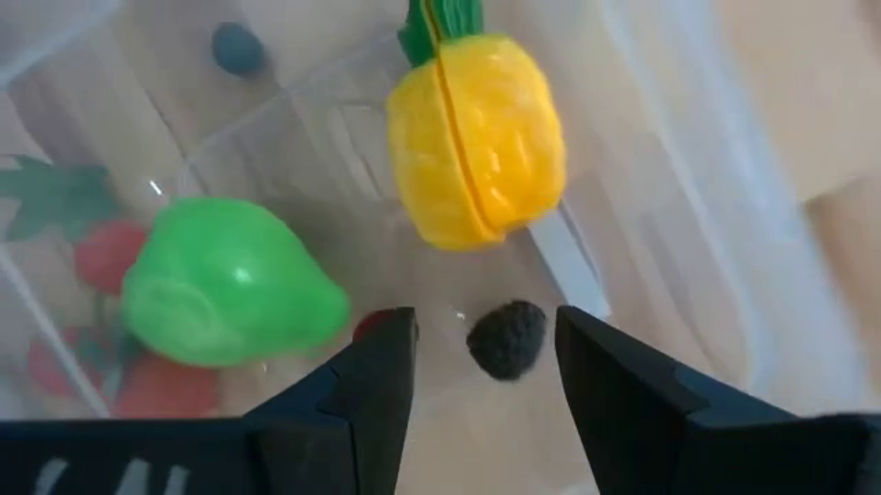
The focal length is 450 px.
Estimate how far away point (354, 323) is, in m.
0.163
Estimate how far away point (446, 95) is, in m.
0.110
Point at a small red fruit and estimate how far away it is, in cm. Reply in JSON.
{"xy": [105, 252], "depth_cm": 16.2}
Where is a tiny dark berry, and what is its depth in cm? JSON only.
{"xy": [505, 337], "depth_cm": 15.0}
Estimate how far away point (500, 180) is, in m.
0.110
